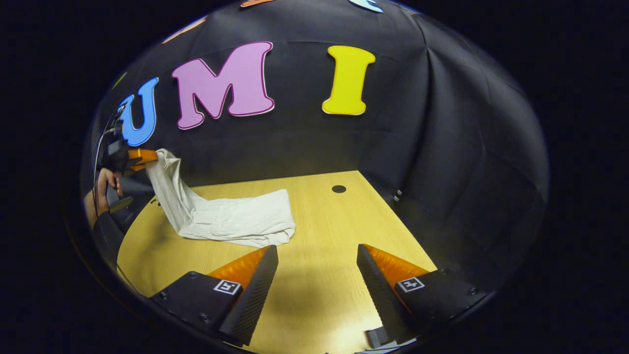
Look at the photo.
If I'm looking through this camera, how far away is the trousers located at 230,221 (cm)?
43.4
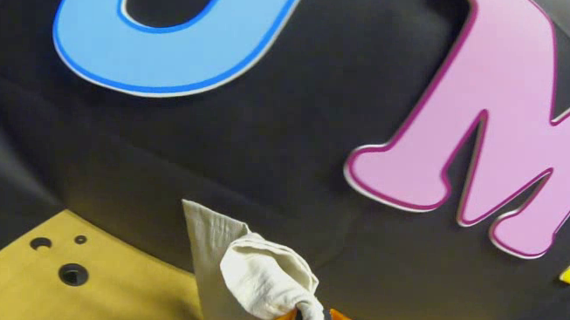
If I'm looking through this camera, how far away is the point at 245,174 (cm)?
28.2
